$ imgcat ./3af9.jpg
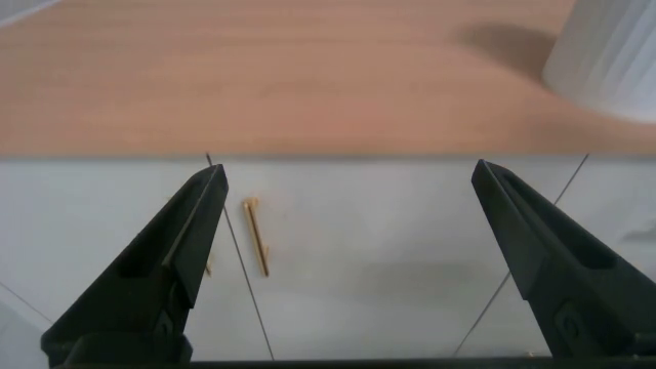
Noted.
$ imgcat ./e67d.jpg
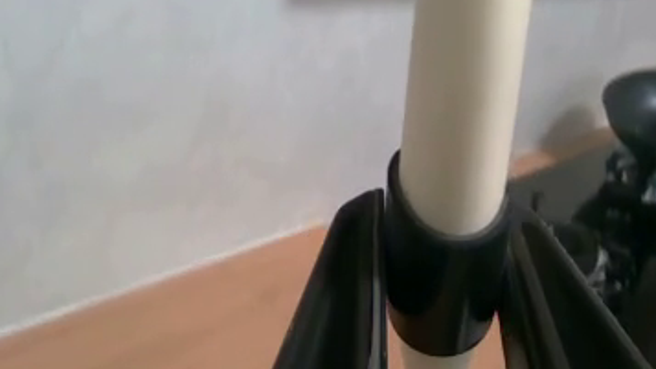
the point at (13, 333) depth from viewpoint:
57.9 cm.
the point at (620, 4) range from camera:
100.9 cm.
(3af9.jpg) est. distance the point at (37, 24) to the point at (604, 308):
79.5 cm.
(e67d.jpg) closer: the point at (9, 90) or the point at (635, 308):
The point at (9, 90).
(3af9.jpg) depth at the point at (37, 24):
55.9 cm.
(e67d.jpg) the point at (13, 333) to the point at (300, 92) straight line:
38.2 cm.
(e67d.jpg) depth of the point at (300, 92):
70.8 cm.
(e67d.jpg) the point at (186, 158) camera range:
64.6 cm.
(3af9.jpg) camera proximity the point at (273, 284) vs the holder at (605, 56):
The holder at (605, 56).
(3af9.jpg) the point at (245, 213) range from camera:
37.0 cm.
